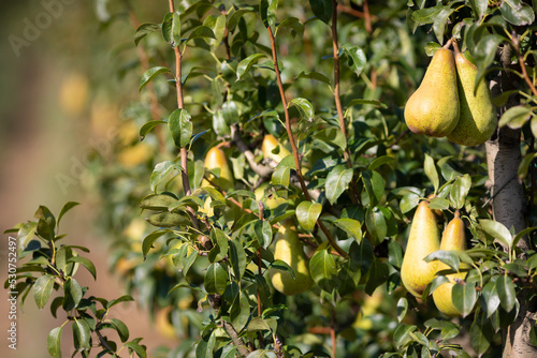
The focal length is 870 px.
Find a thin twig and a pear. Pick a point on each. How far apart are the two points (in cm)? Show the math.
Thin twig: at (292, 139), depth ≈ 99.2 cm
Pear: at (445, 288), depth ≈ 93.4 cm
Offset across the image ≈ 23.0 cm
Depth offset = 99.2 − 93.4 = 5.8 cm
Total distance = √(offset across the image² + depth offset²) = √(23.0² + 5.8²) = 23.7 cm
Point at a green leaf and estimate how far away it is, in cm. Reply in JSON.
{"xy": [323, 269], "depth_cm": 100.7}
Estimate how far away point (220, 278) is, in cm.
94.4
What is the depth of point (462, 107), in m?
0.934
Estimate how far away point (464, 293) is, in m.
0.856
